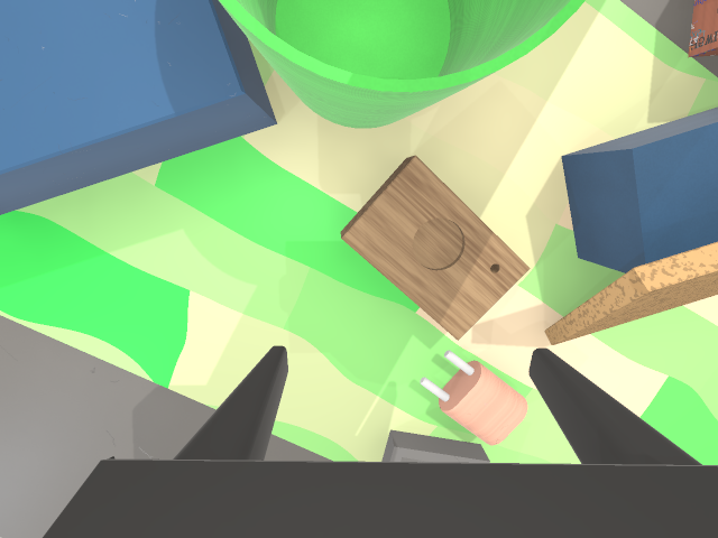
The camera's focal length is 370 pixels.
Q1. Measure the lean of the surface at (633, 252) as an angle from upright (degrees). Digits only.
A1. 0

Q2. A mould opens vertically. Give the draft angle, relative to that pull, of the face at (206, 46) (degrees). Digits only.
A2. 90

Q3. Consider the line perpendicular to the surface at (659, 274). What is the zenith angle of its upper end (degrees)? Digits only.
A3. 38

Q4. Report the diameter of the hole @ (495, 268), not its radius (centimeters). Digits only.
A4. 0.4

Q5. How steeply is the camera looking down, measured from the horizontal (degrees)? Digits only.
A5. 76

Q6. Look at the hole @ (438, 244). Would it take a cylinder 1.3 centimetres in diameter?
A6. Yes

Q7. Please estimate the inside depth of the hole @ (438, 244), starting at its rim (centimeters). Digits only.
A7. 0.3

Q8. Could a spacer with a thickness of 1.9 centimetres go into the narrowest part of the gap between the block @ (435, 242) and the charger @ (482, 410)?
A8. No

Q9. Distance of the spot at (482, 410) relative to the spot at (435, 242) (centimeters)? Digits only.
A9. 8.9

